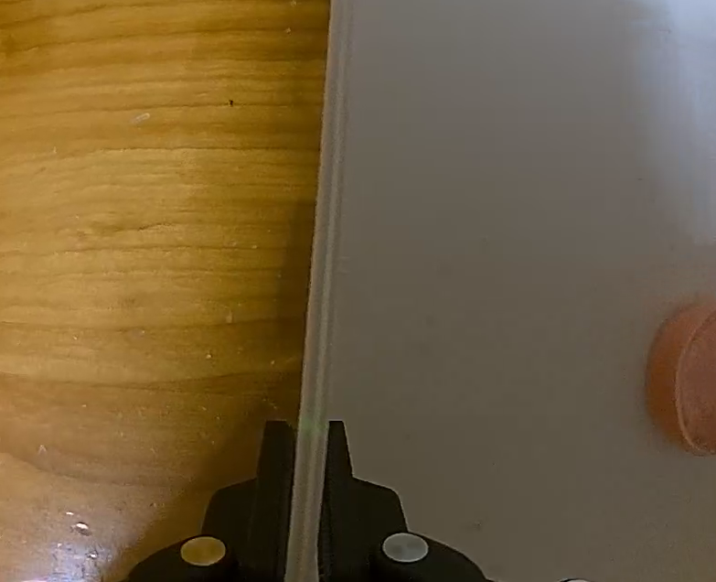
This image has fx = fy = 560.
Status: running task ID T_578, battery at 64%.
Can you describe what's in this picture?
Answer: A black gripper sits around a pale raised edge, with a wooden surface on the left and a grey-white surface with a rounded orange-pink object on the right.
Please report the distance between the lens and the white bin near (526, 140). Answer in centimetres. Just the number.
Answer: 15.9
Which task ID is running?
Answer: The running task ID is T_578.
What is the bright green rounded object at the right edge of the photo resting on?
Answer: The rounded object at the right edge is orange-pink rather than green, and it is on a grey-white surface.
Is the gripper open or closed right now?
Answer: It is mostly closed, with a pale edge between its two fingers.
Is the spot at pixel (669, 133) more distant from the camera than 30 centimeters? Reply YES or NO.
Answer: NO
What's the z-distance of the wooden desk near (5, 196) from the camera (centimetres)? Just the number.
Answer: 14.3
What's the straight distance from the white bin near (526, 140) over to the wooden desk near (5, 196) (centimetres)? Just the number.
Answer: 15.7
